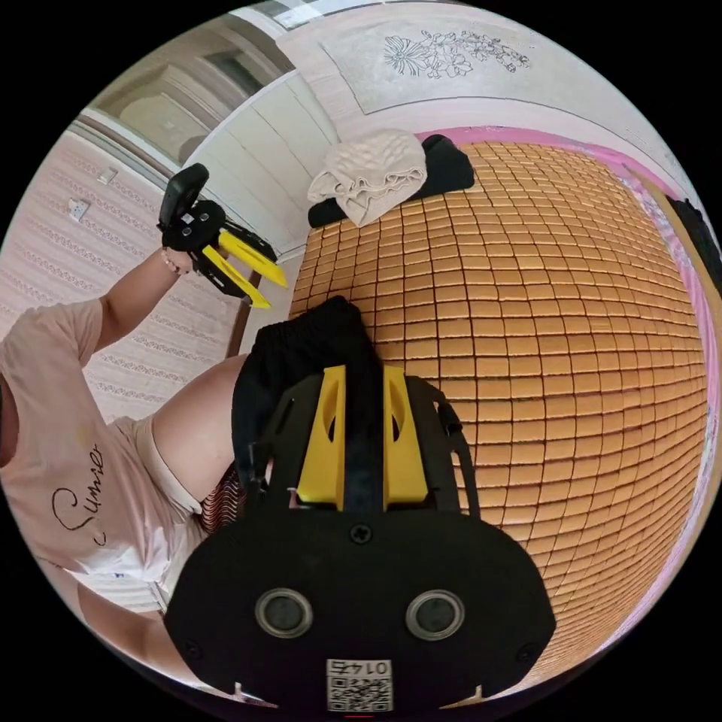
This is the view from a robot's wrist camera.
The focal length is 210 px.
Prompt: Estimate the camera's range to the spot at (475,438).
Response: About 21.3cm

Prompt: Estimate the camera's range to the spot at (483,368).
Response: About 22.8cm

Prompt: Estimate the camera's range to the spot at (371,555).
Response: About 3.9cm

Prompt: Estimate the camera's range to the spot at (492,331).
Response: About 23.2cm

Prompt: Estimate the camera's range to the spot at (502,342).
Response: About 22.4cm

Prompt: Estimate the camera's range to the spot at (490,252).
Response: About 25.3cm

